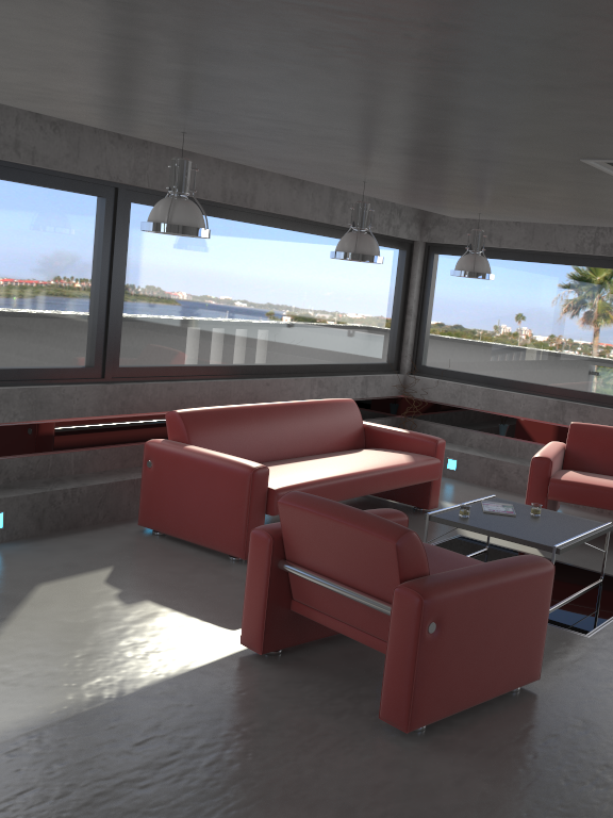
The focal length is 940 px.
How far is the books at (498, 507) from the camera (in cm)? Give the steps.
Endpoints: (482, 506), (515, 510)
Real span ~ 24.1 cm
Span in pixels = sqrt((515 - 482)**2 + (510 - 506)**2) = 33 px
Distance = focal length * real span / span in pixels = 940 * 24.1 / 33 = 686.5 cm
